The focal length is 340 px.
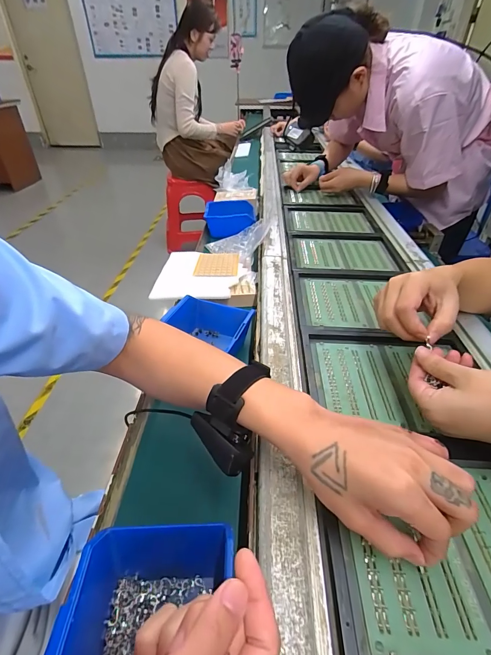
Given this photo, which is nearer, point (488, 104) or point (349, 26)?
point (349, 26)

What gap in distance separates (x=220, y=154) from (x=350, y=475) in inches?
80.27

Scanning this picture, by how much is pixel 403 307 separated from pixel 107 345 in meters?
0.31

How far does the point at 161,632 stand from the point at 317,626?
110mm

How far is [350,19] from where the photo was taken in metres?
0.72

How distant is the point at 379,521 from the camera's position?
24.9 centimetres

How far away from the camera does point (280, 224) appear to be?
79.8cm

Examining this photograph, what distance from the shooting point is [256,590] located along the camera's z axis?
7.78 inches

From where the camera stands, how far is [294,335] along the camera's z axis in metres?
0.48

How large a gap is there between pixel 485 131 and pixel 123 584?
1215mm

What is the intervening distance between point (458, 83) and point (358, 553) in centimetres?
96.8

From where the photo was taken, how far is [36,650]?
29.8 centimetres

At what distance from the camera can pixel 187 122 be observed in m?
1.77

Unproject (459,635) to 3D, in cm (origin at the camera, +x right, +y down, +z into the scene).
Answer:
(14.8, 21.4, 23.3)

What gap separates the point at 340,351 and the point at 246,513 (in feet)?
0.80

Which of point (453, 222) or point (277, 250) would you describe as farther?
point (453, 222)

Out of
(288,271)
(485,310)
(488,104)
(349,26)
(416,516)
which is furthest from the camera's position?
(488,104)

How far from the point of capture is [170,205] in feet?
7.03

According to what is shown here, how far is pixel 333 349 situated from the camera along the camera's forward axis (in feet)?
1.52

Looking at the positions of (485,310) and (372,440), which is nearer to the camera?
(372,440)

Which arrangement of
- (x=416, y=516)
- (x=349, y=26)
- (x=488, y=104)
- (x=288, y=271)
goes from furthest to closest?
(x=488, y=104) → (x=349, y=26) → (x=288, y=271) → (x=416, y=516)

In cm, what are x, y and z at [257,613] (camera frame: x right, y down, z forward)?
(0.7, 16.3, 19.1)

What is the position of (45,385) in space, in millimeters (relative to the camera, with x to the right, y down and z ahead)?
(-796, 232, 1335)
